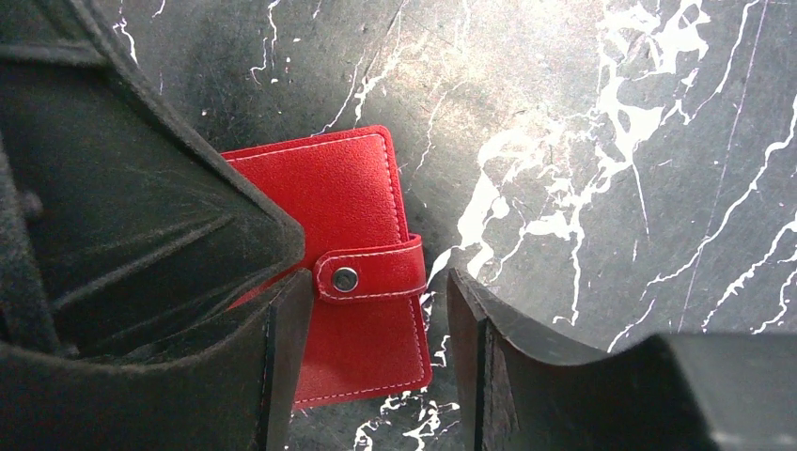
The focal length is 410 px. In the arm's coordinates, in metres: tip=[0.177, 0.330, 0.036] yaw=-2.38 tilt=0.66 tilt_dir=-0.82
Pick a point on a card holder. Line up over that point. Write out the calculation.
Card holder: pixel (342, 201)
Where the gripper would land: (377, 277)
Offset right in the image ~ -0.012 m
Offset up in the image ~ 0.028 m
Image right, in the arm's axes = (cos(yaw), sin(yaw)) = (cos(-2.38), sin(-2.38)) = (-0.724, -0.690)
Image up, in the arm's axes = (-sin(yaw), cos(yaw)) = (0.690, -0.724)
Move = offset right * image right + offset up * image up = -0.012 * (-0.724, -0.690) + 0.028 * (0.690, -0.724) = (0.028, -0.012) m
New position = tip + move = (0.177, 0.330) + (0.028, -0.012) = (0.205, 0.318) m
Length of the move = sqrt(0.028**2 + (-0.012)**2) = 0.030 m
Lined up before the move (within 0.02 m)? 0.030 >= 0.02, so no
